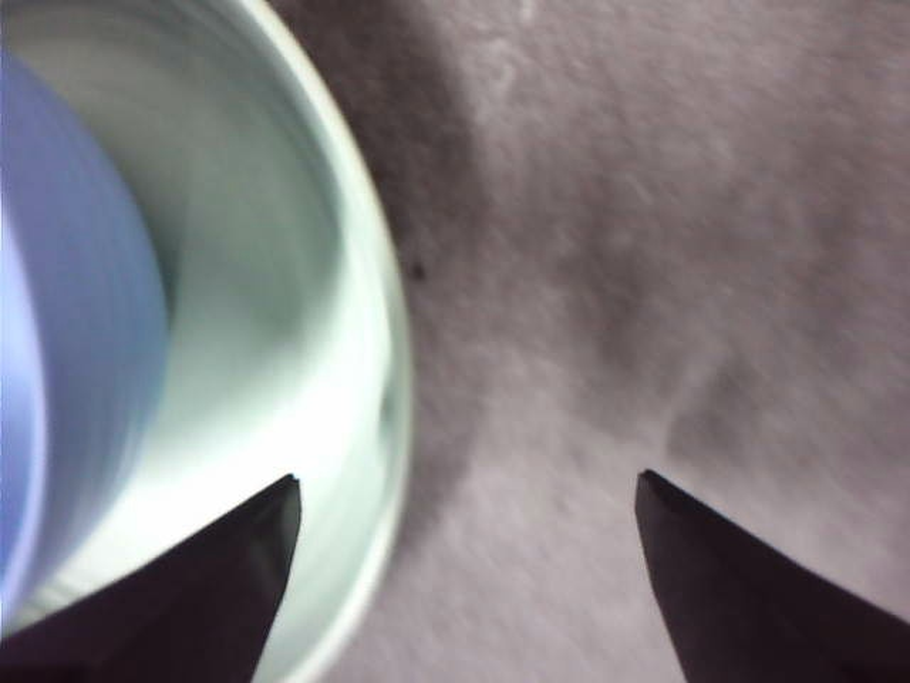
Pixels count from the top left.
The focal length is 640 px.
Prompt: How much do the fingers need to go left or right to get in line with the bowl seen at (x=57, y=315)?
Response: Left: 6.5 cm.

